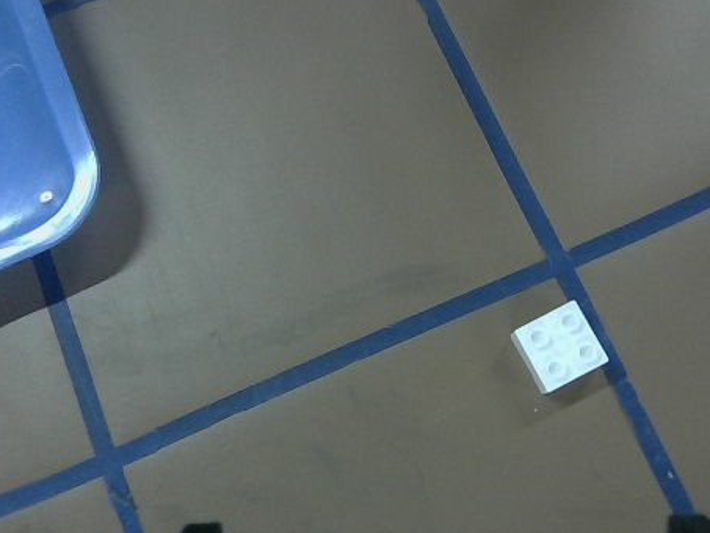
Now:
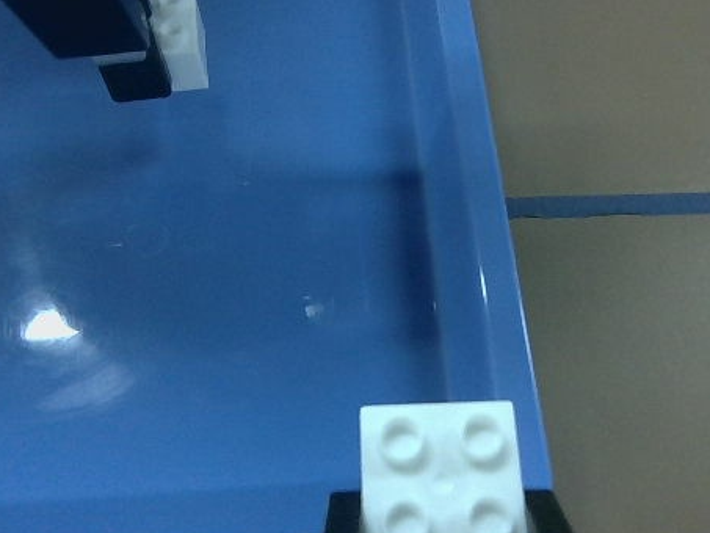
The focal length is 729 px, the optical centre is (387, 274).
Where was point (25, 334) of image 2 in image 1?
out of view
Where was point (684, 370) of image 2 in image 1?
[208, 68]
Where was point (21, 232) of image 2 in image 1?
out of view
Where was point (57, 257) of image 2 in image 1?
out of view
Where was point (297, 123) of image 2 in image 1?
out of view
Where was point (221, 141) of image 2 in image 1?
out of view
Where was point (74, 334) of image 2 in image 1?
out of view
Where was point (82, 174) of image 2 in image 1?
out of view
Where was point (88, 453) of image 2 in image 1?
out of view
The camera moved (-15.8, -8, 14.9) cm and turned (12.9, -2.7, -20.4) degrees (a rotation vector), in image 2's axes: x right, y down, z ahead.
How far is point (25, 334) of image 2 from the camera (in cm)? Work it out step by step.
Same point in image 1: out of view, so can't triangulate
Depth ≈ 26.2 cm
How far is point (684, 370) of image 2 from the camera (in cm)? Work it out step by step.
Same point in image 1: (208, 68)
Lens distortion: small
With the camera's turn undone = (208, 68) rotated by (-12.9, 2.7, 20.4) degrees = (301, 195)
Disparity in x = 301 - 684 = -383 px
Pixels from centre = 301 - 387 = -86 px
Depth = (focal length · move right - pixels from centre · move ahead) / disparity = (729 · (-15.8) - (-86) · 14.9) / (-383) = (-11518.2 - (-1281.4)) / (-383) = -10236.8 / (-383) = 26.7 cm
